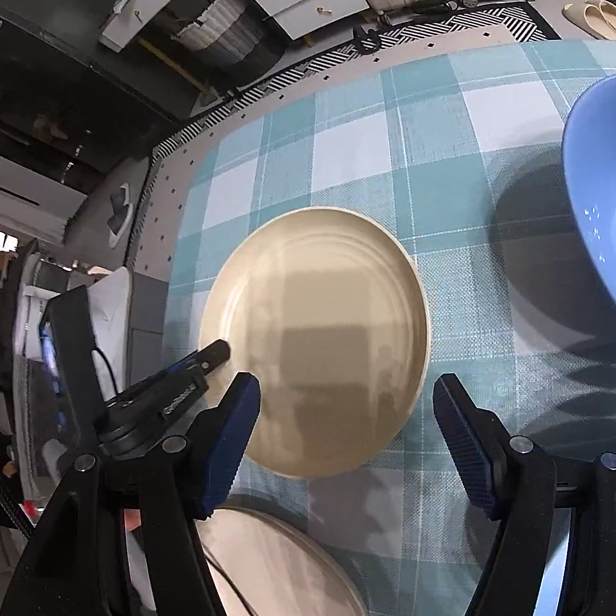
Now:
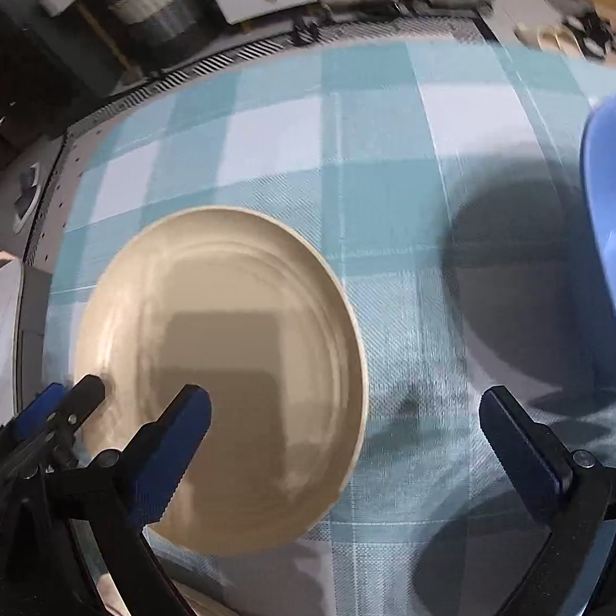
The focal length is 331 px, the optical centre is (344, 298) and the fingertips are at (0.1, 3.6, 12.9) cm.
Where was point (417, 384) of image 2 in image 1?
[473, 333]
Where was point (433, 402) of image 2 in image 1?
[485, 347]
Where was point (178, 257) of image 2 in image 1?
[286, 249]
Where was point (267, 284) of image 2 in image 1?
[357, 264]
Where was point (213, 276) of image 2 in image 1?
[315, 261]
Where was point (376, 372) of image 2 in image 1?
[441, 324]
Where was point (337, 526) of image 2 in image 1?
[409, 455]
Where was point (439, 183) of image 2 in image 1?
[483, 173]
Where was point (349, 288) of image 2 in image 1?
[419, 262]
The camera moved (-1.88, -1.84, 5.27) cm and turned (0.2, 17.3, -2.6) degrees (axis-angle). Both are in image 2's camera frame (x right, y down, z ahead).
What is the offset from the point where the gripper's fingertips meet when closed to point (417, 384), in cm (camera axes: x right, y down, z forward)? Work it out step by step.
In image 1: (473, 333)
Lens distortion: too large to triangulate
Estimated depth ~ 16.0 cm
Right of the camera ~ 3.7 cm
Down from the camera ~ 4.3 cm
Offset = (right, down, depth) - fingertips = (3.7, 4.3, 16.0) - (0.1, 3.6, 12.9) = (3.6, 0.7, 3.1) cm
Is that point where the fingertips would close? no
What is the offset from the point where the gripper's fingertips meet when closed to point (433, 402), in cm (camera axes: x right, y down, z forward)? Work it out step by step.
In image 1: (485, 347)
Lens distortion: too large to triangulate
Estimated depth ~ 15.6 cm
Right of the camera ~ 4.4 cm
Down from the camera ~ 5.2 cm
Offset = (right, down, depth) - fingertips = (4.4, 5.2, 15.6) - (0.1, 3.6, 12.9) = (4.3, 1.6, 2.7) cm
Is that point where the fingertips would close? no
